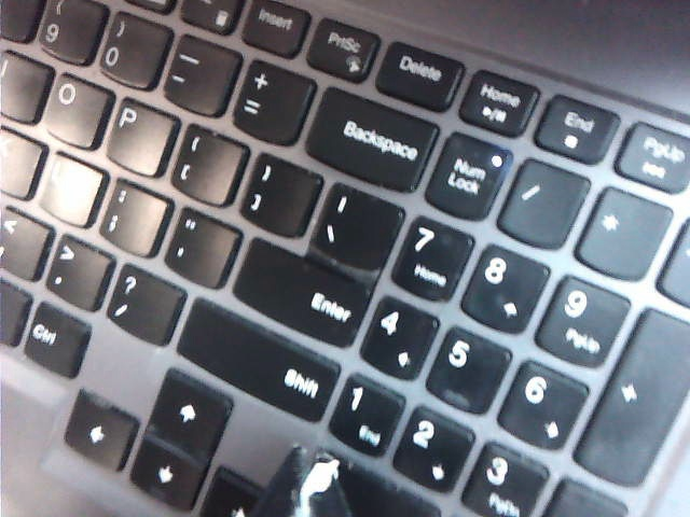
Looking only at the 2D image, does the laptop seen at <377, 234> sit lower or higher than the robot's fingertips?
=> In the 2D image, the laptop seen at <377, 234> appears higher than the robot's fingertips.
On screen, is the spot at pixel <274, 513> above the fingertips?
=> No.
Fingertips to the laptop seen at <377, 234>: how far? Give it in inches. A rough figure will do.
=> Looks like 2 in.
